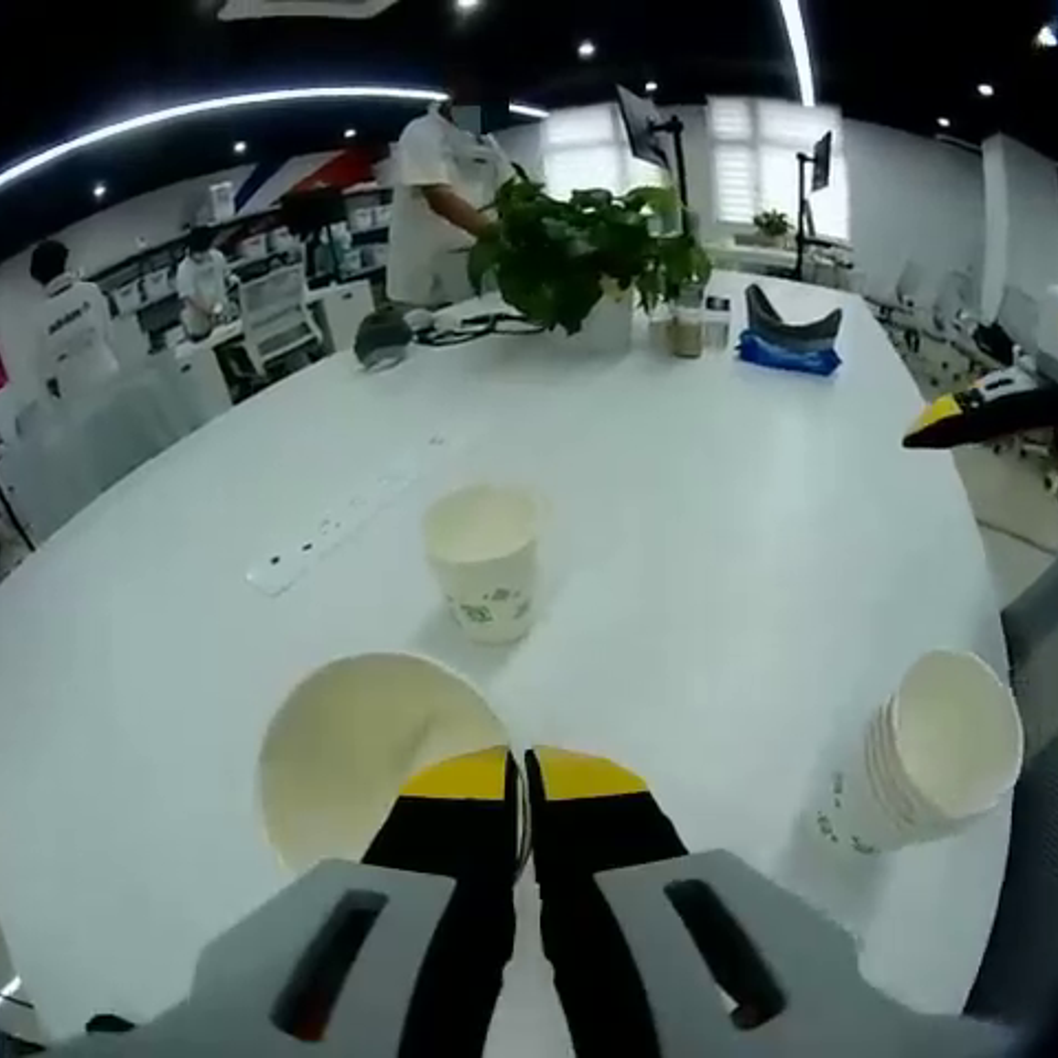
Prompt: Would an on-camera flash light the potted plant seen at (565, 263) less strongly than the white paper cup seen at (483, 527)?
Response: Yes

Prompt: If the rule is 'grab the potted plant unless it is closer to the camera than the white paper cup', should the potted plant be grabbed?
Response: Yes

